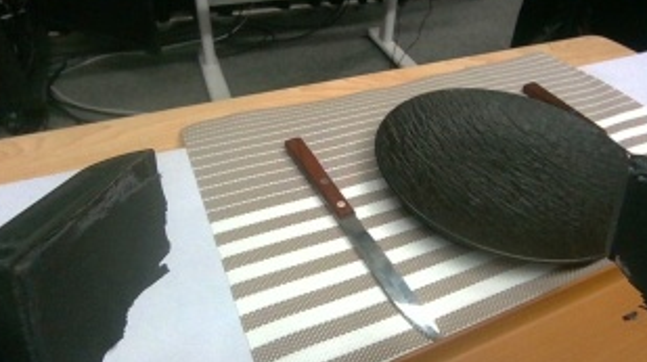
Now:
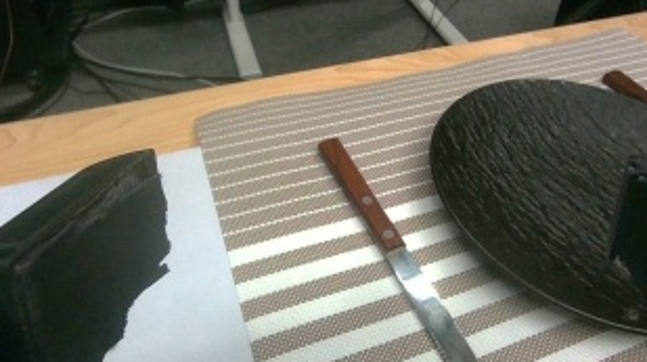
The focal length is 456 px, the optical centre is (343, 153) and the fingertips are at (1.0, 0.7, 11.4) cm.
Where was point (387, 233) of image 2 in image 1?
[340, 203]
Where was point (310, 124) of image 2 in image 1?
[278, 129]
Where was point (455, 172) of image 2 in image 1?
[396, 158]
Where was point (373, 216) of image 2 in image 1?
[329, 192]
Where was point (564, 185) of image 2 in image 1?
[484, 166]
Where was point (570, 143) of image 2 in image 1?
[491, 136]
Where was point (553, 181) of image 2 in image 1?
[476, 164]
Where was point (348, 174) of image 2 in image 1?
[309, 163]
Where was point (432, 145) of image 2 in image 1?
[377, 139]
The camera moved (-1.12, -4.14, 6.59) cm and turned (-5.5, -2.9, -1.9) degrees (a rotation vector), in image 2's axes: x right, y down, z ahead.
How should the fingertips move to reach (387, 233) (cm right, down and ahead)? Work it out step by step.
In image 1: (340, 203)
Lens distortion: small
Without the rotation = (340, 203) rotated by (5.5, 2.9, 1.9) degrees = (362, 159)
Disparity in y = 159 − 233 = -74 px
Pixels from centre = 159 − 153 = 6 px
Depth = (focal length × move down − pixels from centre × move ahead) / disparity = (456 × (-4.14) − 6 × 6.59) / (-74) = (-1887.84 − 39.54) / (-74) = -1927.38 / (-74) = 26.0 cm
Right of the camera = (x − centre x) × depth / focal length = (387 − 343) × 26.0 / 456 = 2.5 cm
Down from the camera = (y − centre y) × depth / focal length = (233 − 153) × 26.0 / 456 = 4.6 cm
From the fingertips = (right, down, depth) − fingertips = (2.5, 4.6, 26.0) − (1.0, 0.7, 11.4) = (1.5, 3.9, 14.6) cm
Between the fingers? no
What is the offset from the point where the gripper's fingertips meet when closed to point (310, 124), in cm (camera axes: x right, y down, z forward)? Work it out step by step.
In image 1: (278, 129)
Lens distortion: small
Without the rotation = (278, 129) rotated by (5.5, 2.9, 1.9) degrees = (302, 83)
Disparity in y = 83 − 124 = -41 px
Pixels from centre = 83 − 153 = -70 px
Depth = (focal length × move down − pixels from centre × move ahead) / disparity = (456 × (-4.14) − (-70) × 6.59) / (-41) = (-1887.84 − (-461.3)) / (-41) = -1426.54 / (-41) = 34.8 cm
Right of the camera = (x − centre x) × depth / focal length = (310 − 343) × 34.8 / 456 = -2.5 cm
Down from the camera = (y − centre y) × depth / focal length = (124 − 153) × 34.8 / 456 = -2.2 cm
From the fingertips = (right, down, depth) − fingertips = (-2.5, -2.2, 34.8) − (1.0, 0.7, 11.4) = (-3.5, -2.9, 23.4) cm
Between the fingers? no
